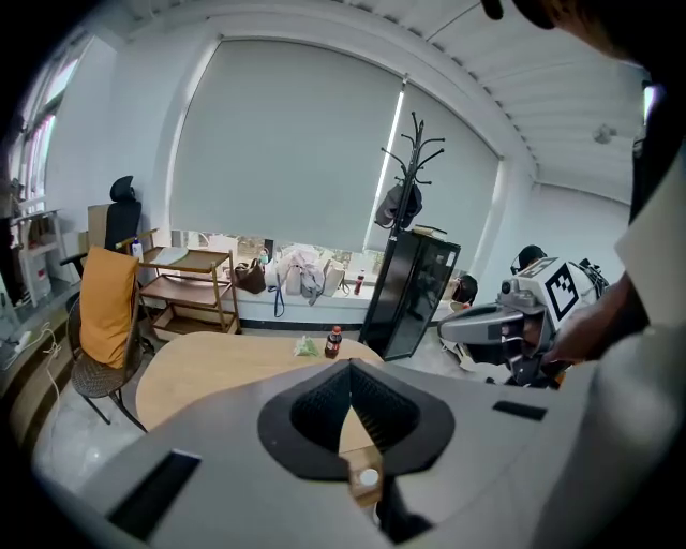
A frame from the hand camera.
the spot at (258, 332) or the spot at (438, 353) nearer camera: The spot at (258, 332).
est. distance the spot at (258, 332) to the spot at (235, 293): 1.4 ft.
distance from camera to the spot at (235, 293): 3.4 ft.
the spot at (368, 253) depth estimate: 5.6 ft.
further back: the spot at (441, 172) or the spot at (416, 166): The spot at (441, 172).
